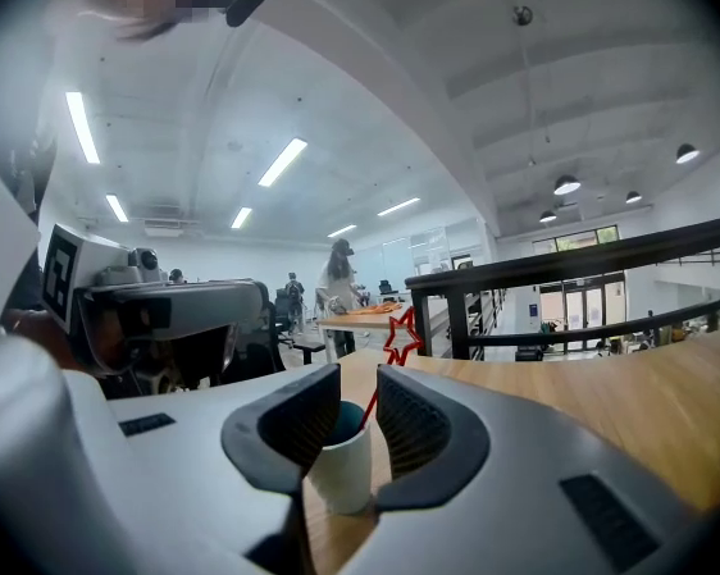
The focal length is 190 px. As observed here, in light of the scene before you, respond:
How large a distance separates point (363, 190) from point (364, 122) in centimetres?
244.7

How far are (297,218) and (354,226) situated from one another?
194.8 centimetres

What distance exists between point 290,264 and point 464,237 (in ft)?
18.52

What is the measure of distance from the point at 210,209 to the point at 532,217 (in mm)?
10153

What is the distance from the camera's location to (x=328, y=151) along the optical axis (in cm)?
341.5

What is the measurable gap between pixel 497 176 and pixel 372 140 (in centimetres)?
377.3

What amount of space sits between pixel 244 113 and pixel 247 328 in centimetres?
318.2

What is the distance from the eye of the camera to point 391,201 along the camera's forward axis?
19.000 feet

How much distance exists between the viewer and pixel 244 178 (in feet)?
11.79

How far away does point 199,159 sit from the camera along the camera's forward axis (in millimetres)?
2548

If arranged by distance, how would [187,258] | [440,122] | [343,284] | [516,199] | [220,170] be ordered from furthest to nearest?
[516,199] > [187,258] > [220,170] > [343,284] > [440,122]

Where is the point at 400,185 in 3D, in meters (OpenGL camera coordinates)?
(1.165, 2.936, -5.054)

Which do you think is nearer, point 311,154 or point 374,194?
point 311,154

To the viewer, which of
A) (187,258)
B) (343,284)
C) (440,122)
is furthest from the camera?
(187,258)

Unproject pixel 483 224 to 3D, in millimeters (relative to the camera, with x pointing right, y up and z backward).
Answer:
(3271, 1614, -4433)

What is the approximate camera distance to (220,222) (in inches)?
188.88

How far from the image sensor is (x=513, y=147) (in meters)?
3.11

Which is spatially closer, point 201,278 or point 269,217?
point 201,278

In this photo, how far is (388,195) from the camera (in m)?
5.53

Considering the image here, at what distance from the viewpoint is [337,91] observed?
2029 millimetres

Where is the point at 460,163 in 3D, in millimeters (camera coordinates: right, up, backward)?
(1156, 1404, -1807)

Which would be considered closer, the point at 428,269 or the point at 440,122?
the point at 440,122

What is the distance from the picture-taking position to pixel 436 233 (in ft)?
17.96
